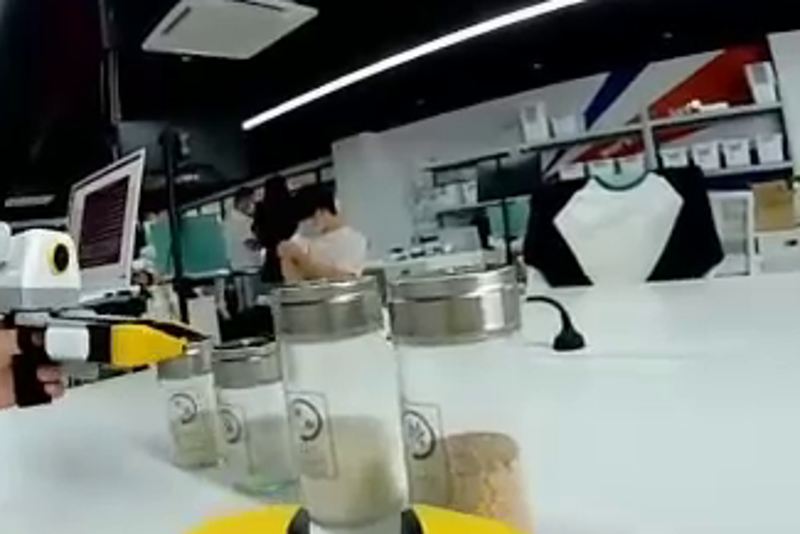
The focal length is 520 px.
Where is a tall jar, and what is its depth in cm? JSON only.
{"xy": [461, 318], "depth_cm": 19.1}
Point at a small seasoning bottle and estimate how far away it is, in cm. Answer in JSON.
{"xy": [180, 375], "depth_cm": 33.6}
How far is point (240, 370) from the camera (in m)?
0.29
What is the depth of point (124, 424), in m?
0.46
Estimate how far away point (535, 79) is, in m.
5.19
